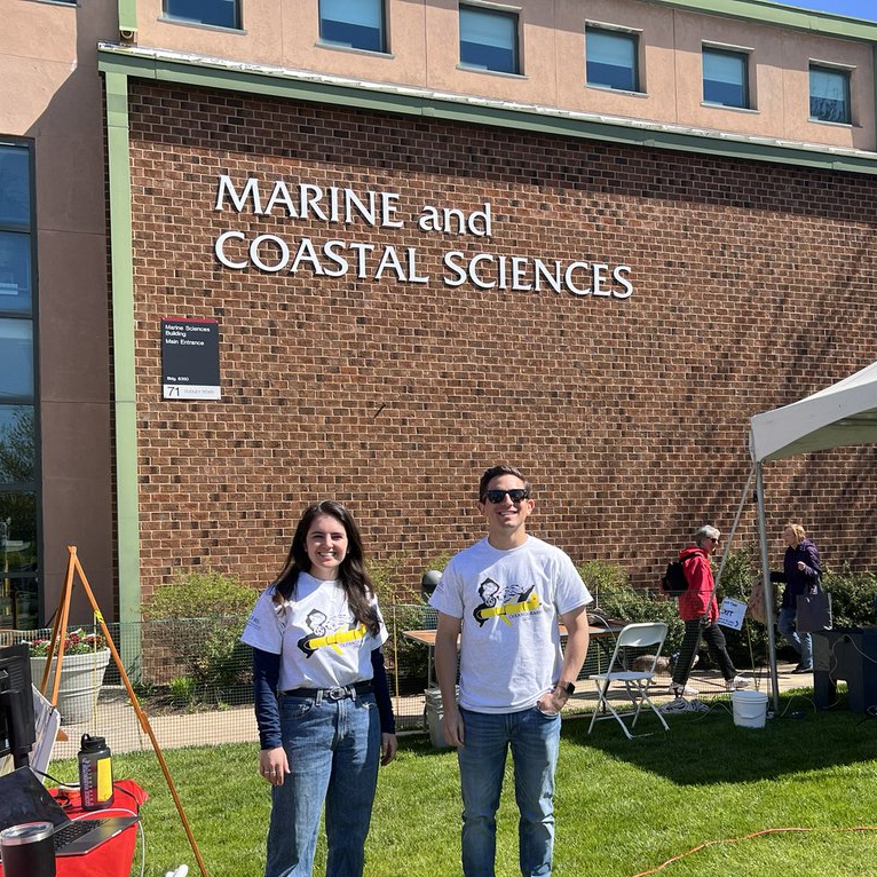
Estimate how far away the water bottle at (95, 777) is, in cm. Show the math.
Edges: (93, 735), (95, 810)
True size ~ 29.1 cm
Apparent size = sqrt((95 - 93)**2 + (810 - 735)**2) = 75 px
Focal length ~ 1010 px
Distance = focal length * true size / apparent size = 1010 * 29.1 / 75 = 391.9 cm
